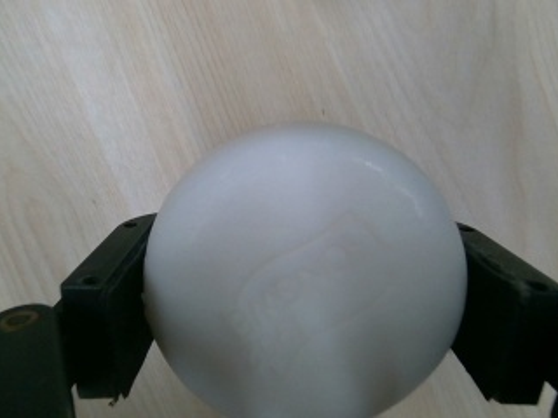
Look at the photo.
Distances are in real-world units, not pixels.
Distance (the point at 136,289, the point at 316,399) ... 0.040 m.
the point at 14,394 range from camera ... 0.047 m.
farther object (the point at 274,397 | the point at 539,49) ... The point at 539,49.
the point at 344,58 ↔ the point at 274,397 distance ... 0.117 m.
estimated 3D distance, the point at 436,323 to the point at 539,49 ... 0.125 m.
the point at 436,323 observed depth ... 0.072 m.
